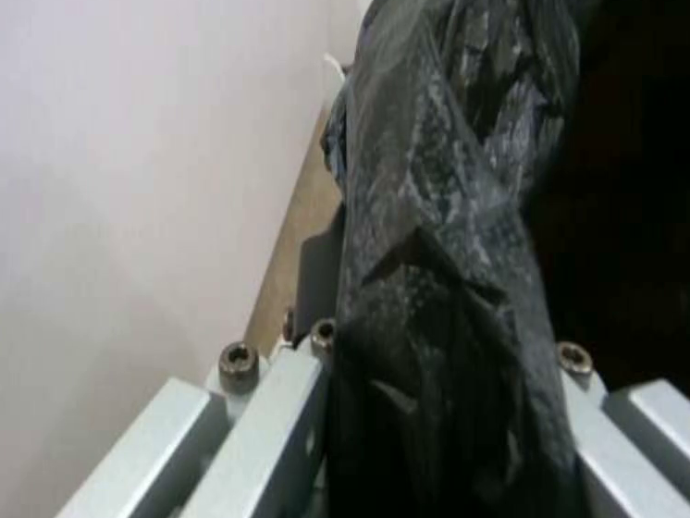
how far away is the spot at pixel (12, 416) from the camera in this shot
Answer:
Close to 24.5 centimetres.
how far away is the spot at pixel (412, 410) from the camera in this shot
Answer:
Close to 8.5 centimetres.
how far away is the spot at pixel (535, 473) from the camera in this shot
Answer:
Close to 7.8 centimetres.
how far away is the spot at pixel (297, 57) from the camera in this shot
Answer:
Close to 84.8 centimetres.
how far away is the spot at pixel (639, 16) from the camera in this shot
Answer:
Close to 15.3 centimetres.
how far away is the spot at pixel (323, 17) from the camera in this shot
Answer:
Close to 108.0 centimetres.
